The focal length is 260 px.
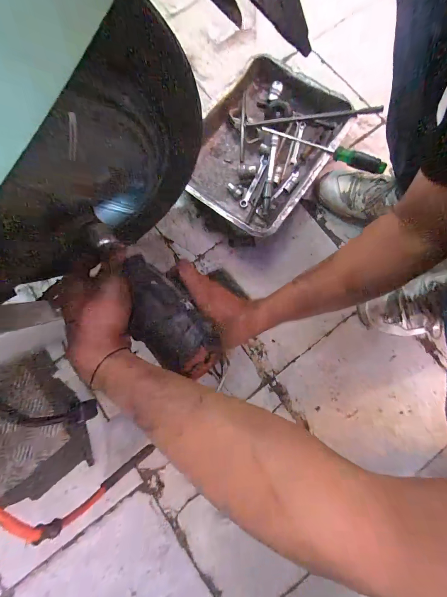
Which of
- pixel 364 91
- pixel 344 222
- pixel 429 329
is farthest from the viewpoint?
pixel 364 91

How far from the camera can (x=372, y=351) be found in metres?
0.54

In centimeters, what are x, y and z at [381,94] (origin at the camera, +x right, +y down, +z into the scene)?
(61.5, -79.9, 89.8)

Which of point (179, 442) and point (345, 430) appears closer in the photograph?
point (179, 442)

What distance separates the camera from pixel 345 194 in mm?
525

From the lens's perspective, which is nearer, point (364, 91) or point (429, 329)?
point (429, 329)

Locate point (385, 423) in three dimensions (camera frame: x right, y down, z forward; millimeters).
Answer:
(323, 241, 528)

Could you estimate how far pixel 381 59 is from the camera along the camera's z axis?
808mm

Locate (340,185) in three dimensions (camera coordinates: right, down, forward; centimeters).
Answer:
(25.3, -24.5, 52.5)

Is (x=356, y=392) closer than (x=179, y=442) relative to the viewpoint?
No

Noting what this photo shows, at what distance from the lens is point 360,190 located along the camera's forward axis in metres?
0.51

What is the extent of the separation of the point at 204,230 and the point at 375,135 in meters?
0.47

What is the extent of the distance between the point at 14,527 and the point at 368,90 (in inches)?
56.04

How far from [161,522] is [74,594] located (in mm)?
185

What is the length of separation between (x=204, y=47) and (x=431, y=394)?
1.00 m

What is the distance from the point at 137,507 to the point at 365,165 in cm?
81.0

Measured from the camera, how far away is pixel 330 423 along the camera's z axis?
536mm

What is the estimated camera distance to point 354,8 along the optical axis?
2.166 feet

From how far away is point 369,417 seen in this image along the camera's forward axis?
53.2 cm

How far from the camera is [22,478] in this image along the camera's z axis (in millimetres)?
581

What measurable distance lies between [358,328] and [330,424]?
0.20 meters

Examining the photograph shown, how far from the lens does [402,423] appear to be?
1.709ft

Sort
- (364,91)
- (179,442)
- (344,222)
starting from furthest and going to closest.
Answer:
(364,91)
(344,222)
(179,442)
